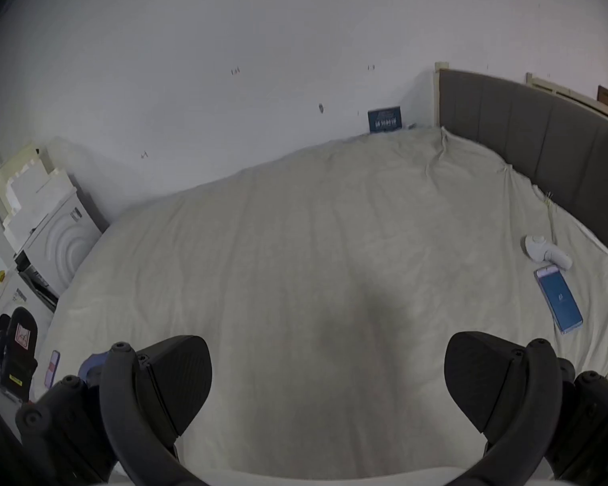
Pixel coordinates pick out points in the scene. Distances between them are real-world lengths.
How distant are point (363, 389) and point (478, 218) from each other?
464 mm

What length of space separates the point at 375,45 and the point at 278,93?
1.678 feet

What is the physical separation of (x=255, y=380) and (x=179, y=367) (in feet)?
1.13

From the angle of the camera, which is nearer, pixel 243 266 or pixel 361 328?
pixel 361 328

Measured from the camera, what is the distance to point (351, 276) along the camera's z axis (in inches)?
17.87

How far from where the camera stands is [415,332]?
0.34m

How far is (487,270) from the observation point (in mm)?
355

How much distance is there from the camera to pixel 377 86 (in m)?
0.87

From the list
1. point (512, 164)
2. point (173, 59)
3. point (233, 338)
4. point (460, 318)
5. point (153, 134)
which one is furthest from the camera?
point (153, 134)

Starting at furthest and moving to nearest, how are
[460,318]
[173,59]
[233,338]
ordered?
[173,59] > [233,338] > [460,318]

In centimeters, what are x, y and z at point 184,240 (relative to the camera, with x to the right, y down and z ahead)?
(-41.3, -0.2, 71.9)

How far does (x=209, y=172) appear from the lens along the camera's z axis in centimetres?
111.8

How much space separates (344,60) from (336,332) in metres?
1.07

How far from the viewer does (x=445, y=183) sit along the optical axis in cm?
56.2

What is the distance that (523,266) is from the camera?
321 mm

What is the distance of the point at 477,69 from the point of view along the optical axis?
74.1cm

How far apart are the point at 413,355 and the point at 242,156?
3.621 feet

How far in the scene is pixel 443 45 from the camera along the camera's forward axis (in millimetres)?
687

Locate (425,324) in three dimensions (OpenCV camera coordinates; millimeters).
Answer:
(206, 145, 339)

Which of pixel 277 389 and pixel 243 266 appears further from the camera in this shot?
pixel 243 266

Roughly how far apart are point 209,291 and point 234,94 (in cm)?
87.3

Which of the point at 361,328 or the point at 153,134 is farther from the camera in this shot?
the point at 153,134

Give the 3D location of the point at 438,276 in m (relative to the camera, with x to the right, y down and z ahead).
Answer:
(0.261, 0.070, 0.389)
